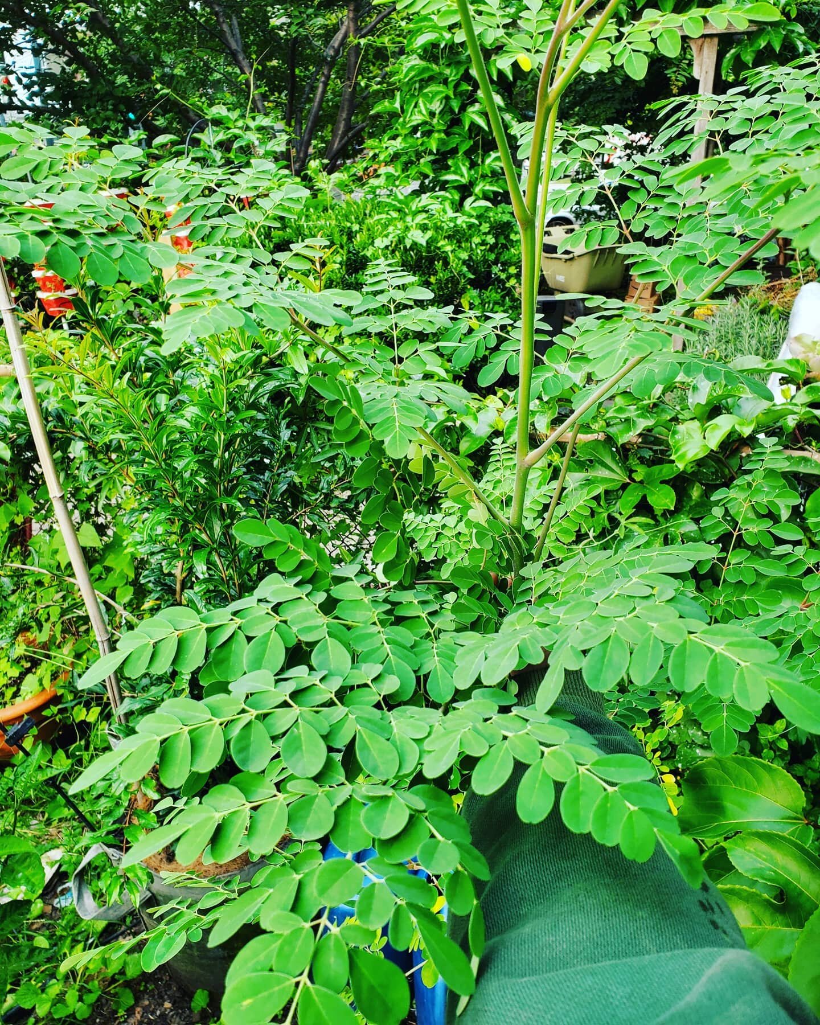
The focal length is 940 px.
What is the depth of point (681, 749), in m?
1.422
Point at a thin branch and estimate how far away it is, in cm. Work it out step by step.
Location: (640, 359)
Edges: (528, 463), (776, 228)
Apparent size = sqrt((776 - 528)**2 + (463 - 228)**2) = 342 px
Actual size ~ 34.9 cm
Distance = focal length * actual size / apparent size = 940 * 34.9 / 342 = 95.9 cm
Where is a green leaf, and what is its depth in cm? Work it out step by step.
Location: (739, 798)
Edges: (684, 799), (804, 796)
Apparent size = sqrt((804 - 684)**2 + (799 - 796)**2) = 120 px
Actual size ~ 12.1 cm
Distance = focal length * actual size / apparent size = 940 * 12.1 / 120 = 94.8 cm
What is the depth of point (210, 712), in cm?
72.8
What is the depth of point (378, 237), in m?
2.450
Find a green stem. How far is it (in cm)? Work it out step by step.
Location: (525, 372)
Edges: (519, 532), (531, 225)
Apparent size = sqrt((531 - 519)**2 + (532 - 225)**2) = 307 px
Actual size ~ 30.4 cm
Distance = focal length * actual size / apparent size = 940 * 30.4 / 307 = 93.1 cm
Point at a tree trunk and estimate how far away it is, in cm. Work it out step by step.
Location: (320, 97)
Edges: (295, 173), (344, 20)
Apparent size = sqrt((344 - 295)**2 + (173 - 20)**2) = 161 px
Actual size ~ 66.0 cm
Distance = focal length * actual size / apparent size = 940 * 66.0 / 161 = 385.3 cm
